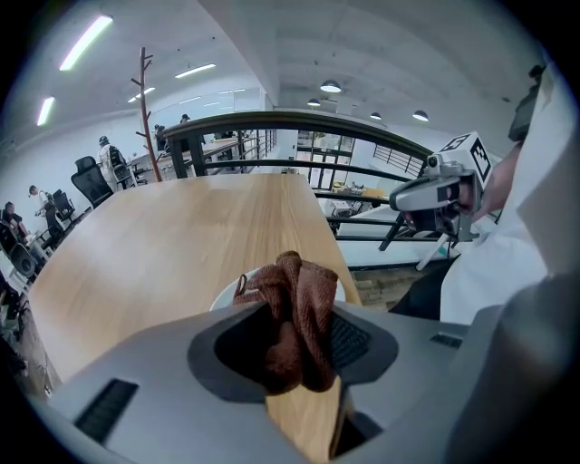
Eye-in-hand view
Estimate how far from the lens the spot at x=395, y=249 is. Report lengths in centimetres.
122.8 cm
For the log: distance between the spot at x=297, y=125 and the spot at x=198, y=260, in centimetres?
62.6 cm
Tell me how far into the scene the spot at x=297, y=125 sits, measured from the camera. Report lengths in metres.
0.509 m
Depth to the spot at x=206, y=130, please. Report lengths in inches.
19.6 in
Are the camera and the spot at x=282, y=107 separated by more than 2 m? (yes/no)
Yes
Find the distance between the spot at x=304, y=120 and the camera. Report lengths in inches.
19.3 in
